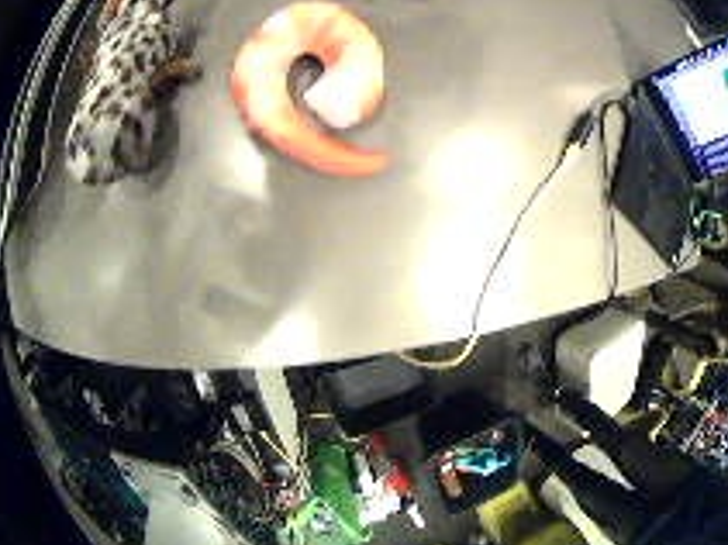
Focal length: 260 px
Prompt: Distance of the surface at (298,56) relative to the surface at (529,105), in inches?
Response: 9.6

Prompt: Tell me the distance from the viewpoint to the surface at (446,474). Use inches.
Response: 38.1

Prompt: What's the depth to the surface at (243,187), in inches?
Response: 8.4

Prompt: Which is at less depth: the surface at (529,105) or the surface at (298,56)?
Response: surface at (298,56)

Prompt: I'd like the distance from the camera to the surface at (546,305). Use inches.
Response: 10.8

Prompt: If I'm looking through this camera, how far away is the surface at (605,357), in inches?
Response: 30.5

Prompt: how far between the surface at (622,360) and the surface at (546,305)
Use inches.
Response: 46.9

